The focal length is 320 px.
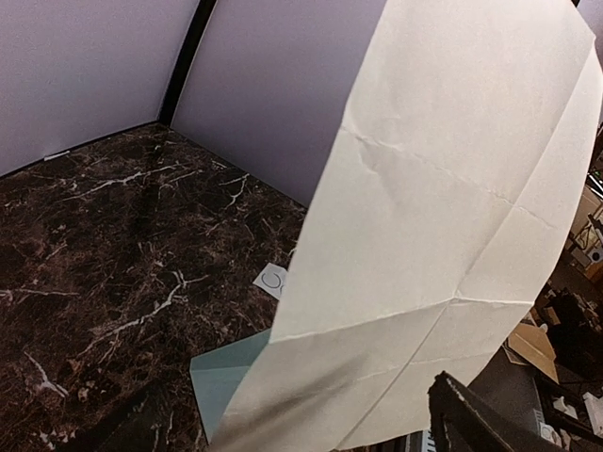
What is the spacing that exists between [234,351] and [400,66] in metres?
0.358

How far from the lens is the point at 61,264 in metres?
0.354

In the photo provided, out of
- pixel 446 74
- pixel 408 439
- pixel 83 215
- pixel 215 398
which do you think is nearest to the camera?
pixel 446 74

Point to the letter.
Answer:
[443, 227]

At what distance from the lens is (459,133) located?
0.086 meters

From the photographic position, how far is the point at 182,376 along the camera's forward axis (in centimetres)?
33.1

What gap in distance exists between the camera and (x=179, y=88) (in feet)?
2.631

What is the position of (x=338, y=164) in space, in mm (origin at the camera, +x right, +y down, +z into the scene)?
(11, -16, 79)

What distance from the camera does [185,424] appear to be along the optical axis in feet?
0.938

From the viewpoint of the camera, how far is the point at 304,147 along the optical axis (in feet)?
2.570

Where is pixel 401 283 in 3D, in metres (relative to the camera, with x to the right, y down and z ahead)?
(0.037, 0.019, 0.105)

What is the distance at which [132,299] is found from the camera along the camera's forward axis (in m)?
0.375

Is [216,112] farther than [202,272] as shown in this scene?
Yes

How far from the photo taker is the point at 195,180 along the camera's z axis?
653mm

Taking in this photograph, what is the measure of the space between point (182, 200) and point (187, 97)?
404 millimetres

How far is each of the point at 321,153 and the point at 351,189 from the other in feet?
2.352

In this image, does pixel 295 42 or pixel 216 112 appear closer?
pixel 295 42

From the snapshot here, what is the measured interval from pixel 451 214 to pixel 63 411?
363mm
